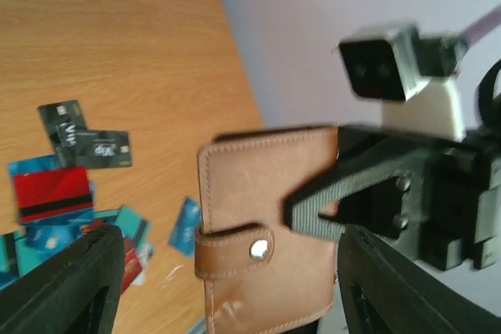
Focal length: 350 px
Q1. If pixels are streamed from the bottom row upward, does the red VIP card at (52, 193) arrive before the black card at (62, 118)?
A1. Yes

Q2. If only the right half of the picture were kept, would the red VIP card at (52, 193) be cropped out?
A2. Yes

